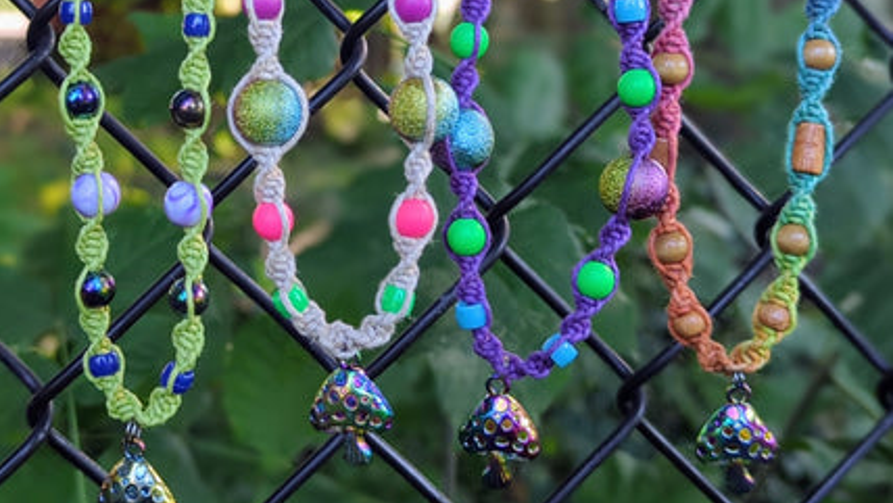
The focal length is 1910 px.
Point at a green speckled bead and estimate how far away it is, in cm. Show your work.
Location: (268, 113)
Opposite edges: (234, 113), (303, 111)
Span in the image = sqrt((303 - 234)**2 + (113 - 111)**2) = 69 px
True span ~ 1.5 cm
Depth = focal length * true span / span in the image = 1910 * 1.5 / 69 = 41.5 cm
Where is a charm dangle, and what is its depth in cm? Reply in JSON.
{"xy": [136, 495], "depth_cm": 41.7}
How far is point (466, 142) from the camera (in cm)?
42.7
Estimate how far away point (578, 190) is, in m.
0.532
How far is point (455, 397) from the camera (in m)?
0.494
